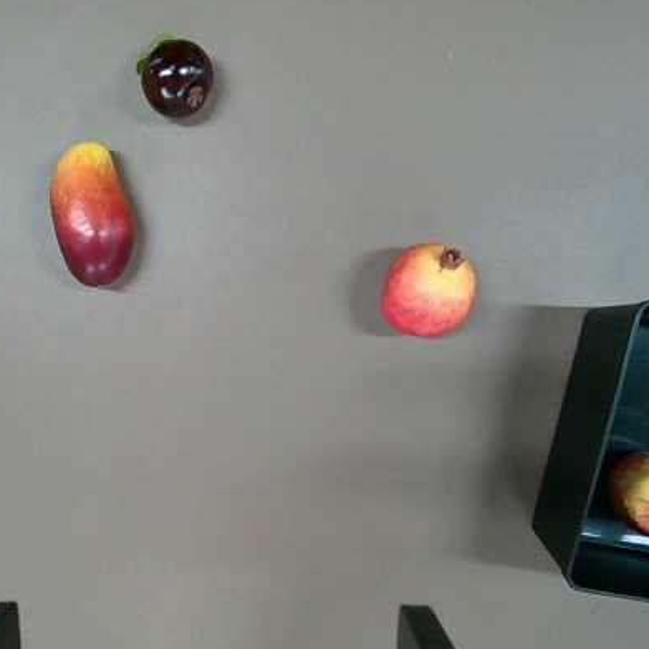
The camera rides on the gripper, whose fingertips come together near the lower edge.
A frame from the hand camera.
Are my fingertips within 20 cm of the apple at <429, 285>? True or false?
False

